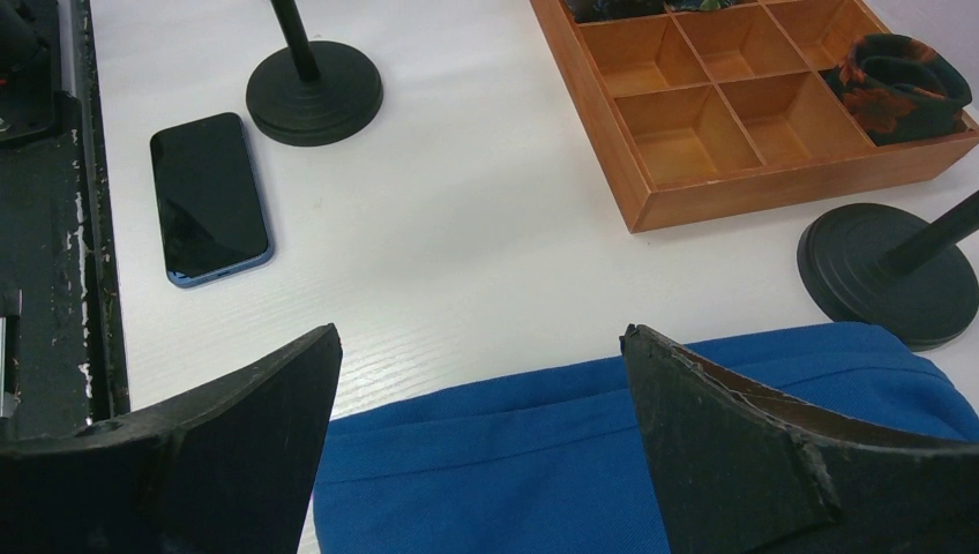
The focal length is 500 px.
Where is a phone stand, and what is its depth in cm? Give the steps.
Location: (314, 95)
Edge pixels: (260, 63), (382, 99)
Size in the image = sqrt((382 - 260)^2 + (99 - 63)^2) = 127 px
Real size ≈ 10.9 cm
Depth = focal length * real size / size in the image = 500 * 10.9 / 127 = 42.9 cm
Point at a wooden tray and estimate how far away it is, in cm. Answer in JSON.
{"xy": [725, 135], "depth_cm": 37.3}
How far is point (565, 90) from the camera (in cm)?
43.6
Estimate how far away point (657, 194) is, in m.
0.329
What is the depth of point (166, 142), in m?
0.388
